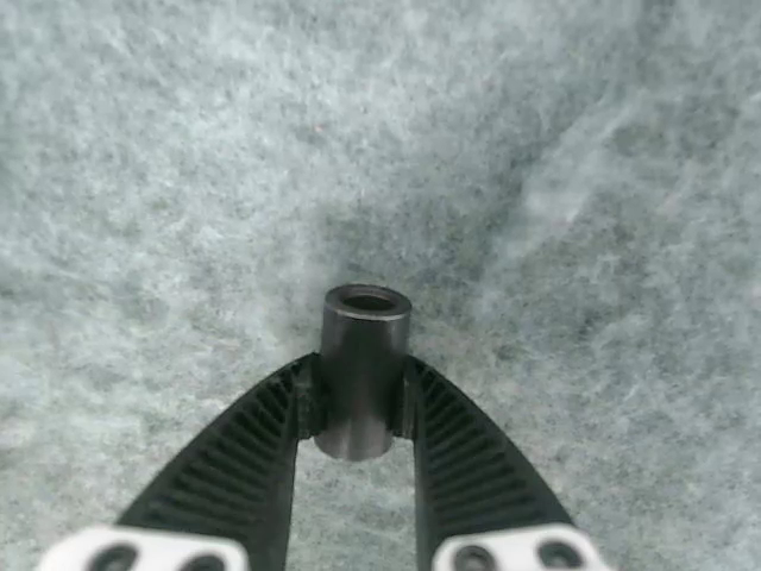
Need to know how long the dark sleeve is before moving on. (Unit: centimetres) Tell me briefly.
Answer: 3.9 centimeters, roughly.
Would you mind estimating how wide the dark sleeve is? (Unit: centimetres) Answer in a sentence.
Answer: My estimate is 1.7 centimeters.
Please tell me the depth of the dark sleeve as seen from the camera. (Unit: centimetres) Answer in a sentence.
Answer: The depth is 10.8 centimeters.
